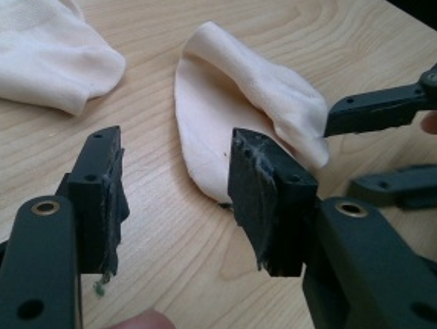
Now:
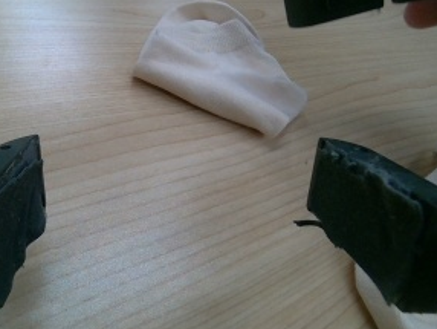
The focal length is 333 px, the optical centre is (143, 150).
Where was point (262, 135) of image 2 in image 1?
[70, 115]
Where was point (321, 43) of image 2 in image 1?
[160, 1]
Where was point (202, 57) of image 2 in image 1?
out of view
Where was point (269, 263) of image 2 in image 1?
hidden
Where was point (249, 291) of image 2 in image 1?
hidden
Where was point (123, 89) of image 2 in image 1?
out of view
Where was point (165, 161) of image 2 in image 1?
out of view
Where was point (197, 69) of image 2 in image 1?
out of view
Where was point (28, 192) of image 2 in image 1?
on the gripper
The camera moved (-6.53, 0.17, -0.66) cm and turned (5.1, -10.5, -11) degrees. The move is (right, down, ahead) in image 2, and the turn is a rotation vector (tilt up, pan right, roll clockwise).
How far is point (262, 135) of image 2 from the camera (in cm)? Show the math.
In image 1: (70, 115)
Lens distortion: small
Corrected for the turn = (70, 115) rotated by (-5.1, 10.5, 11) degrees = (137, 138)
Disparity in x = 137 - 262 = -125 px
Pixels from centre = 137 - 143 = -6 px
Depth = (focal length * move right - pixels from centre * move ahead) / disparity = (333 * (-6.53) - (-6) * (-0.66)) / (-125) = (-2174.49 - 3.96) / (-125) = -2178.45 / (-125) = 17.4 cm
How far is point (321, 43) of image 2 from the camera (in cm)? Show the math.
In image 1: (160, 1)
Lens distortion: small
Corrected for the turn = (160, 1) rotated by (-5.1, 10.5, 11) degrees = (246, 43)
Disparity in x = 246 - 321 = -75 px
Pixels from centre = 246 - 143 = 103 px
Depth = (focal length * move right - pixels from centre * move ahead) / disparity = (333 * (-6.53) - 103 * (-0.66)) / (-75) = (-2174.49 - (-67.98)) / (-75) = -2106.51 / (-75) = 28.1 cm
